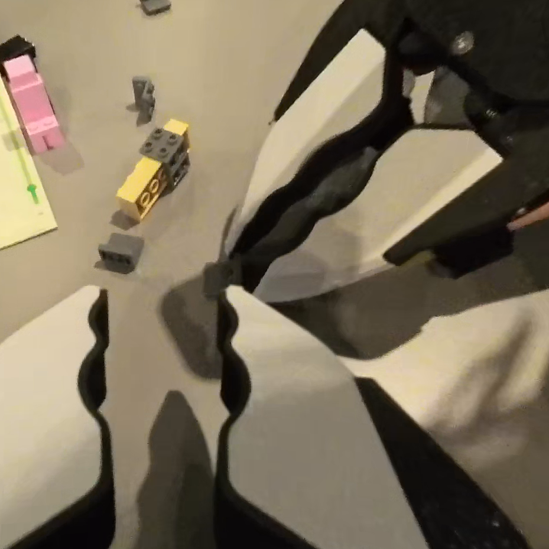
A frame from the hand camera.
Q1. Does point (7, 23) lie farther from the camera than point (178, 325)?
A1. Yes

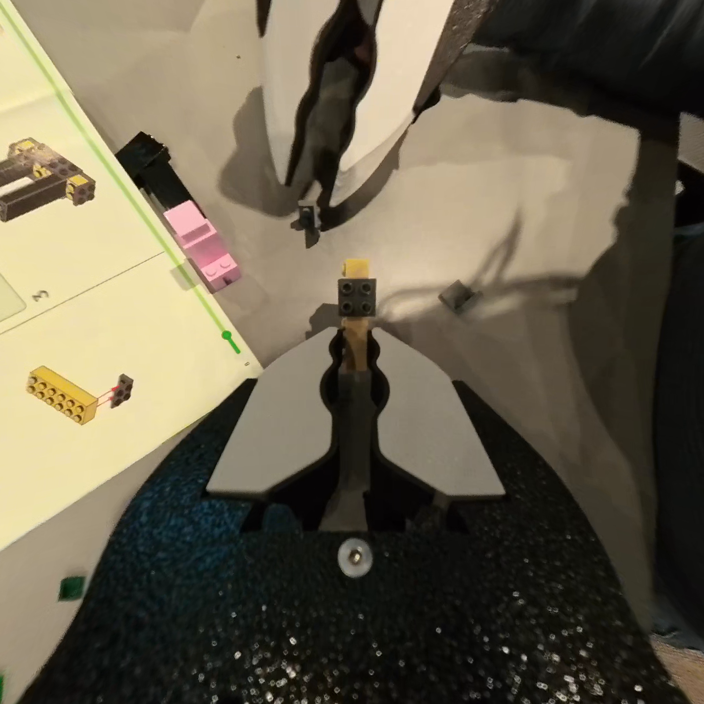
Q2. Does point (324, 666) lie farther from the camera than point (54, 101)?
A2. No

